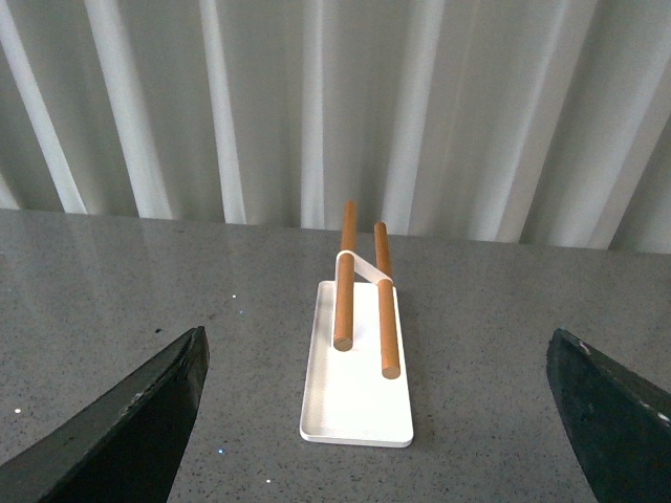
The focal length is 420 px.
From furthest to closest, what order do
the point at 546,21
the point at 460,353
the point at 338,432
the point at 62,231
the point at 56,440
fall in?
the point at 62,231 > the point at 546,21 > the point at 460,353 > the point at 338,432 > the point at 56,440

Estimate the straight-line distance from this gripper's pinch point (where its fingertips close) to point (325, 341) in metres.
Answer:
0.406

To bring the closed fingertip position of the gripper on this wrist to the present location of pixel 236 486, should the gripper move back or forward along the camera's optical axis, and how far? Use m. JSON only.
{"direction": "forward", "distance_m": 0.246}

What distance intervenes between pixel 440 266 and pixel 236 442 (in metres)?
0.412

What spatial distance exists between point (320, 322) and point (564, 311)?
0.340m

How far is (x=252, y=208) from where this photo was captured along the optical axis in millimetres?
738

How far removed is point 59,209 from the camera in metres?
0.800

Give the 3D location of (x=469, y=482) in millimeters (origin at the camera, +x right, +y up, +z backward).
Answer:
(116, -194, -360)

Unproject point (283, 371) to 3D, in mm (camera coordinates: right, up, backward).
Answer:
(-57, -124, -460)

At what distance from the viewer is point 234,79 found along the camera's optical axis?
0.602m

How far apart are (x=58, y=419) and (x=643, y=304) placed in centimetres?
74.3

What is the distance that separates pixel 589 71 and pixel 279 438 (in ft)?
2.132

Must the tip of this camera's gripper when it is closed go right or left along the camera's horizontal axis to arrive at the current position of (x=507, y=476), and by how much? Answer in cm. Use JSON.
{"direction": "right", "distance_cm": 14.3}

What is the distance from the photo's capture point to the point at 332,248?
2.268 ft

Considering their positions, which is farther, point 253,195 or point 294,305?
point 253,195

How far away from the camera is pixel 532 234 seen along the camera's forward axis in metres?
0.777

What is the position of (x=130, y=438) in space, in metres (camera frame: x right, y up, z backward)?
(-0.034, -0.030, -0.069)

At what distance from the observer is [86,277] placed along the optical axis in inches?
23.55

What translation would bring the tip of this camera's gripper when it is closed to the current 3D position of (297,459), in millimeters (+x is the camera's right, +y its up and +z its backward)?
(-43, -158, -271)

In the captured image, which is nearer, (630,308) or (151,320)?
(151,320)

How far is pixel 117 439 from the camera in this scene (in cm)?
6.5

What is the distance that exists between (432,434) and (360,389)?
84 mm

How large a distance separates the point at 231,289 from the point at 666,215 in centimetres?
74.4

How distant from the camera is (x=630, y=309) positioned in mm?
587

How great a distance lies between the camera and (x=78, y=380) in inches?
17.25

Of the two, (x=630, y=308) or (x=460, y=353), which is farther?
(x=630, y=308)

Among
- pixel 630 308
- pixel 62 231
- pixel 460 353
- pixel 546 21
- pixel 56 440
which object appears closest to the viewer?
pixel 56 440
